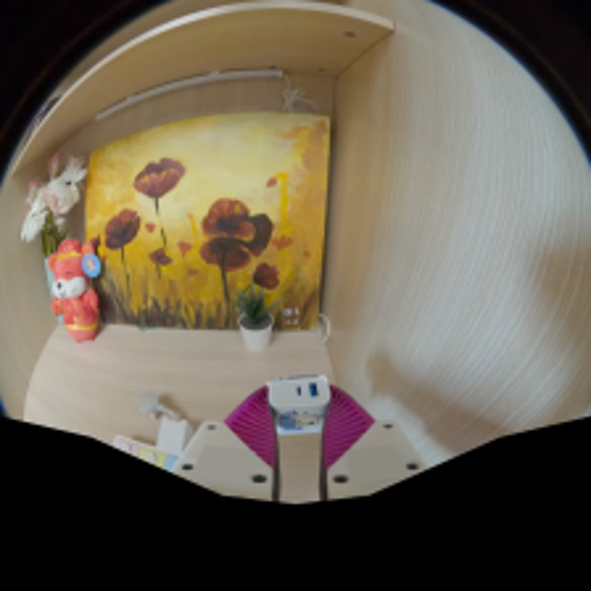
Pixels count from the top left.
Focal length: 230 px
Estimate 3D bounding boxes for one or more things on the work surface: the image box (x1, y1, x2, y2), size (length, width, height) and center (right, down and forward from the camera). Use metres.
1. small potted plant: [235, 282, 277, 351]; [0.069, 0.054, 0.094]; [-0.071, 0.051, 0.390] m

